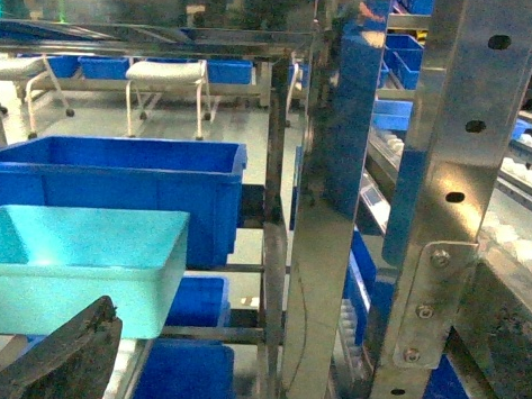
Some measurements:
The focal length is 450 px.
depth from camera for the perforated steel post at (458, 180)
about 12 in

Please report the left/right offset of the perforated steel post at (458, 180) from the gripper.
right by 4 in

